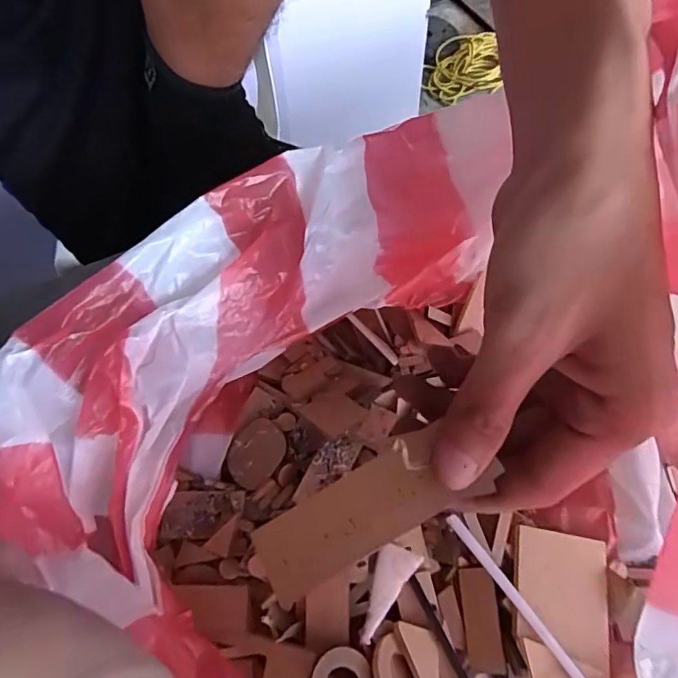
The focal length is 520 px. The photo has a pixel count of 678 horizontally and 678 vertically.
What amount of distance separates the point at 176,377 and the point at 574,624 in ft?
0.647

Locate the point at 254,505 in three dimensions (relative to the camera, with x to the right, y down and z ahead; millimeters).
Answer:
(-40, 79, 246)

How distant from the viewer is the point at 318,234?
8.66 inches

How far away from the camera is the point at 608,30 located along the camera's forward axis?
165 mm

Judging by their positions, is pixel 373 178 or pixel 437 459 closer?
pixel 437 459

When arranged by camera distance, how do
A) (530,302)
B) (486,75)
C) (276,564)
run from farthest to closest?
(486,75), (276,564), (530,302)

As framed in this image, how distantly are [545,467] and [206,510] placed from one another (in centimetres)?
15.7

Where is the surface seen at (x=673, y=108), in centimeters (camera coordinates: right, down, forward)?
(10.0, -6.9, 15.6)

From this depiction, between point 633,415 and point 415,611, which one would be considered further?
point 415,611

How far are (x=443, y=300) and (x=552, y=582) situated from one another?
15.1cm

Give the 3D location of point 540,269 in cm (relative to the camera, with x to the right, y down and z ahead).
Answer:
(5.7, -2.0, 14.7)

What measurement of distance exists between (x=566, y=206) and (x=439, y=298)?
0.153m

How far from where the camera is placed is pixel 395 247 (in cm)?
23.9

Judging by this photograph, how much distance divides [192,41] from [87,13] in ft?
0.361

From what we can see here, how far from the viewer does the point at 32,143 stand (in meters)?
0.417

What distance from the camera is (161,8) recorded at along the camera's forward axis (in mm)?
273

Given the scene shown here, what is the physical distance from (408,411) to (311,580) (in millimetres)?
111

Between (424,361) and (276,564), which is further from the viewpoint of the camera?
(424,361)

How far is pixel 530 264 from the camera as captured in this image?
0.490 ft

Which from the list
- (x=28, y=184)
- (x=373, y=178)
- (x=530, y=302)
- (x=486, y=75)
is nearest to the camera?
(x=530, y=302)

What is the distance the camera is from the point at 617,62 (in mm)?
160

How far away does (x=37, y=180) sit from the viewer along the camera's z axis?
44.2cm

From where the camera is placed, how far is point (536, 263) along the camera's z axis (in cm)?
14.8
